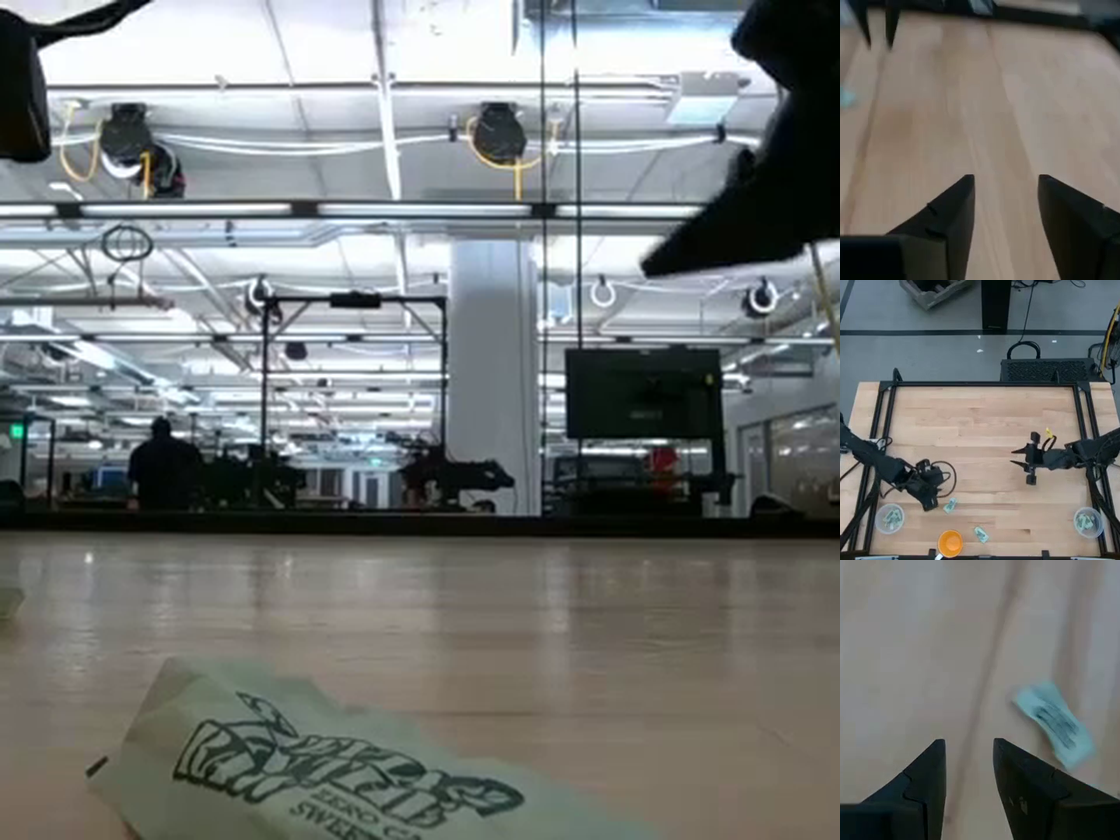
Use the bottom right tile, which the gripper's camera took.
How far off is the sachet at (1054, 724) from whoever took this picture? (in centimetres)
Estimated at 17.7 centimetres.
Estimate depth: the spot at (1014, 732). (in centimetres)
I'd estimate 17.1 centimetres.
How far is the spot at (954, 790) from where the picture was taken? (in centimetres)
15.6 centimetres from the camera.
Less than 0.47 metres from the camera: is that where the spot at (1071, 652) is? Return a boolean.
True
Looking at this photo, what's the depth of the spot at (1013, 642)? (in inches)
Looks like 7.2 inches.
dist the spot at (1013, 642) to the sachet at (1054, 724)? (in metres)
roughly 0.063 metres
